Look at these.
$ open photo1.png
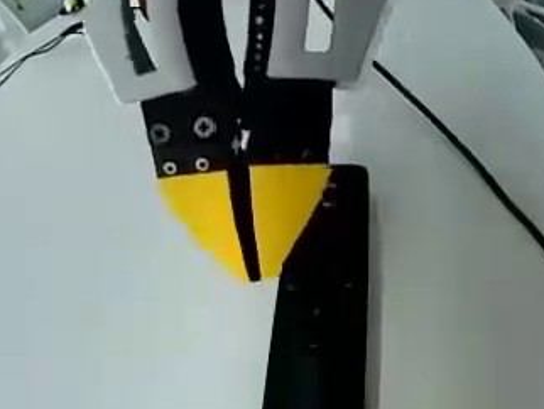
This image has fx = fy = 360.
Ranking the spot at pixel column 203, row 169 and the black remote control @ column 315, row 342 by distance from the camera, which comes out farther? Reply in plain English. the black remote control @ column 315, row 342
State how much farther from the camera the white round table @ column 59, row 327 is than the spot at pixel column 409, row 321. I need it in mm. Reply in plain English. Around 35 mm, I think.
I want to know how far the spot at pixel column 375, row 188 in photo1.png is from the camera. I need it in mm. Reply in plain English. About 190 mm from the camera.
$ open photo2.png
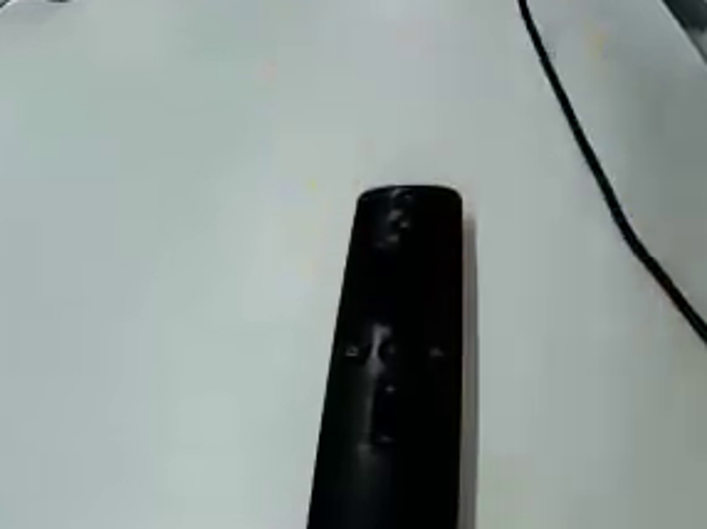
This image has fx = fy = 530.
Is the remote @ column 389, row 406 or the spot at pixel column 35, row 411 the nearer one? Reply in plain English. The remote @ column 389, row 406 is in front.
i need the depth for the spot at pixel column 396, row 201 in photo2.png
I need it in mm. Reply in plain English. Around 176 mm.
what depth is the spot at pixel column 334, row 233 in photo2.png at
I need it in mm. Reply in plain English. I'd estimate 195 mm.
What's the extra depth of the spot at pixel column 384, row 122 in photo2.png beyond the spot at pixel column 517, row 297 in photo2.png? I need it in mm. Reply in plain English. Around 64 mm, I think.
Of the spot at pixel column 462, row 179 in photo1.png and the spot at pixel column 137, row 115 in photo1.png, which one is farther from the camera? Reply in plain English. the spot at pixel column 137, row 115 in photo1.png
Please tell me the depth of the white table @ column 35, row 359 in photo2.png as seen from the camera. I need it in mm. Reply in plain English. Depth: 176 mm.
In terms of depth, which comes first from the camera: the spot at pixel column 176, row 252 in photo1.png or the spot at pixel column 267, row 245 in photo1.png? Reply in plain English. Should be the spot at pixel column 267, row 245 in photo1.png.
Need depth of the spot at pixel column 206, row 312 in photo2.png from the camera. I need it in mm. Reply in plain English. It's 180 mm away.
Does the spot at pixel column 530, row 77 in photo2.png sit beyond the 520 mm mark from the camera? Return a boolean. False
